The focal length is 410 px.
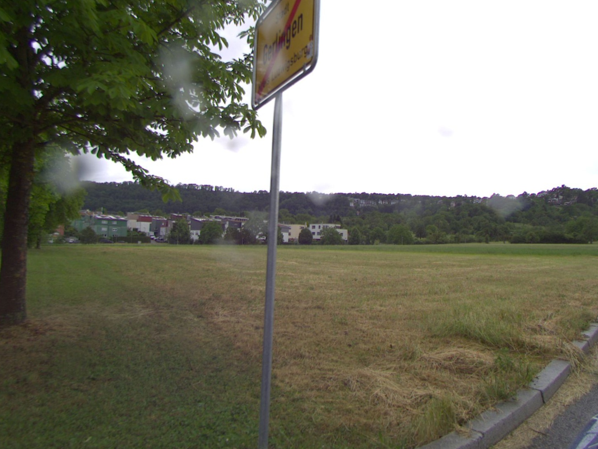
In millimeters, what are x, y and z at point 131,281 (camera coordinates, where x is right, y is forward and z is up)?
(-4305, 10283, -1407)

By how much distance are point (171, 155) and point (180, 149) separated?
487mm

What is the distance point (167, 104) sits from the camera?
12.1ft

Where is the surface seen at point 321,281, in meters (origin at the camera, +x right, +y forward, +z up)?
(0.61, 11.20, -1.50)

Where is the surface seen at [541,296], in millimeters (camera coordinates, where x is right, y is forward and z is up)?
(4964, 8659, -1413)

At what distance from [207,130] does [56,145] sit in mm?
2757

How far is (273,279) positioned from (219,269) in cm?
380

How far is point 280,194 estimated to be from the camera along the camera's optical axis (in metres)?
2.57

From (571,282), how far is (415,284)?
5326 millimetres

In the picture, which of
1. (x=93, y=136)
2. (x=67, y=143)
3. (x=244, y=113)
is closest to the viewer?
(x=244, y=113)

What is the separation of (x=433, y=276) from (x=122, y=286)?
9.30m

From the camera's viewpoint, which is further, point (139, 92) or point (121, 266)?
point (121, 266)

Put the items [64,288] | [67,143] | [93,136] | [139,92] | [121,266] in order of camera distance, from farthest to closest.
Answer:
[121,266], [64,288], [67,143], [93,136], [139,92]

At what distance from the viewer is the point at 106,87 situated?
2.68 m

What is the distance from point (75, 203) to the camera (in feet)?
97.3

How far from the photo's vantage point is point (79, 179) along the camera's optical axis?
1400 inches

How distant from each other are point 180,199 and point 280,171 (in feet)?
11.2

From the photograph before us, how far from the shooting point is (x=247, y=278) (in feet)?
36.0

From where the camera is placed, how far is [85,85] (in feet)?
8.67

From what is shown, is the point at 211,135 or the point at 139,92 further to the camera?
the point at 211,135

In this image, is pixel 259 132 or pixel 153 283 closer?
pixel 259 132

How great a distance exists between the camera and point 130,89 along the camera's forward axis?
2786 mm

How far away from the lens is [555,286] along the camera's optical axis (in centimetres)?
1086
